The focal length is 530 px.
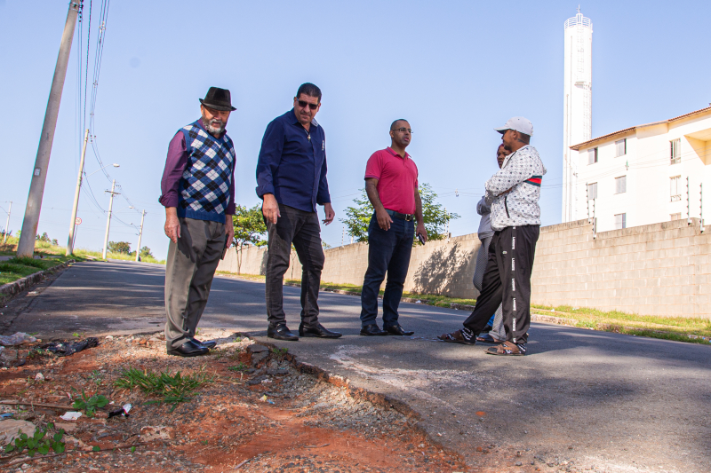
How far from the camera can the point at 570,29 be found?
55.2 m

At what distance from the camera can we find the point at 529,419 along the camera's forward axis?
2.34 meters

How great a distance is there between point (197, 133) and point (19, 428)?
214 cm

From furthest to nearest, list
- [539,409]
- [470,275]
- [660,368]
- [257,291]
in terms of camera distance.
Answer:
[470,275] > [257,291] > [660,368] > [539,409]

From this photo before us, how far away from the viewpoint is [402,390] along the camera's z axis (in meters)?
2.67

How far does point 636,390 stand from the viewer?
2854mm

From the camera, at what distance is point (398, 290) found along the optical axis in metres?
4.82

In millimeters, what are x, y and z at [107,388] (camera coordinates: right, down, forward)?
(-1316, 805, 2789)

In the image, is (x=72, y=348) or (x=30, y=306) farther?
(x=30, y=306)

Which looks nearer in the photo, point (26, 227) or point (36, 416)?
point (36, 416)

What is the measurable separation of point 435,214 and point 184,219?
53.0ft

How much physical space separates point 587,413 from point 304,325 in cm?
241

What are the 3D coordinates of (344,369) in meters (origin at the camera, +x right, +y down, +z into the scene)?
(-0.06, 0.78, 3.06)

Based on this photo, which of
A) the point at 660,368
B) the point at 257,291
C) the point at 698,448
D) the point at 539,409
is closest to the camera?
the point at 698,448

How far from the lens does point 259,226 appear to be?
39375 mm

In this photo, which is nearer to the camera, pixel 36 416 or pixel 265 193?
pixel 36 416

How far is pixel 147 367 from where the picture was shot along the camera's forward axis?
3131 mm

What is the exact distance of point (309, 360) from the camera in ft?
10.7

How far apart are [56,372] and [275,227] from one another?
1729 millimetres

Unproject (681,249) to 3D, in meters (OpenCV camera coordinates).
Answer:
(6.98, 0.29, 11.29)

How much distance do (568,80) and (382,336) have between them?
182 ft

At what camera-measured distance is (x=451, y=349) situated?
392 centimetres

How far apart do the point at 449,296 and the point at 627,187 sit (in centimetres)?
2006
